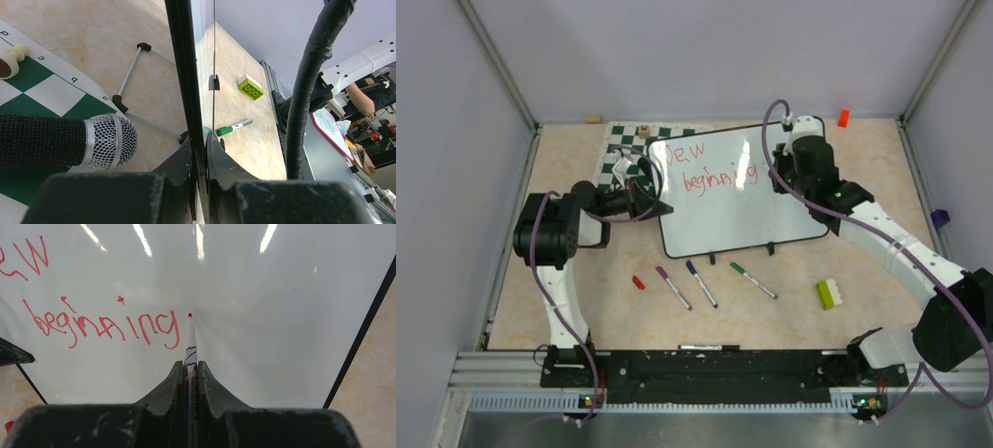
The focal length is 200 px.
[request] Using depth, how far is the red whiteboard marker at pixel 189,345 from the point at 383,380 (m)? Number only.
[reply] 0.350
[request] Give me the direct distance from the point at 274,428 to the point at 269,392. (in m) Number only.
[reply] 0.219
[request] Find the distance between the red whiteboard marker at pixel 189,345 and the camera. (in m) Number only.
[reply] 0.151
